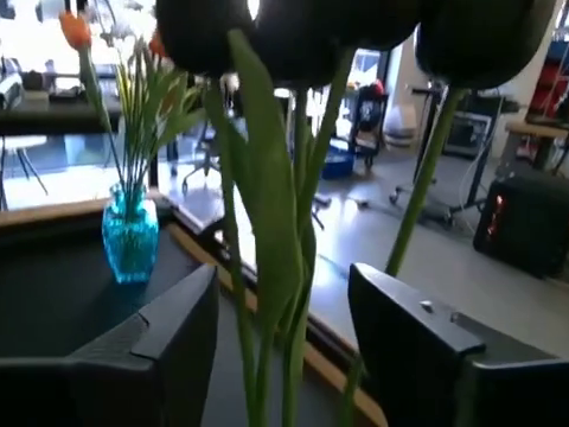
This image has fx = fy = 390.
Operator: Does the robot need to move its hand up or down, as its camera sees things, to point at the stem at (x=454, y=93)?
Robot: Up
Operator: Report the horizontal and vertical correction that brings the gripper in line with the dark tulip at (x=478, y=36). In centimeters, please.
Robot: Right: 5.9 cm, up: 6.6 cm
Operator: What is the lateral distance, with direction, from the gripper tips to the blue vase in centimeters?
Robot: Left: 16.5 cm
Operator: From the wrist camera, does the stem at (x=454, y=93) show up left or right of the gripper?
Robot: Right
Operator: Along the gripper's forward direction, how far do the fingertips have left to the dark tulip at (x=478, y=36) in centimeters?
Robot: About 3.4 cm
Operator: Tool tip moves 9.4 cm along its heading. Still short of the stem at (x=454, y=93) afterwards?
Robot: No
Operator: How far off is the blue vase from whoever took this picture in centimeters?
Robot: About 48.9 cm
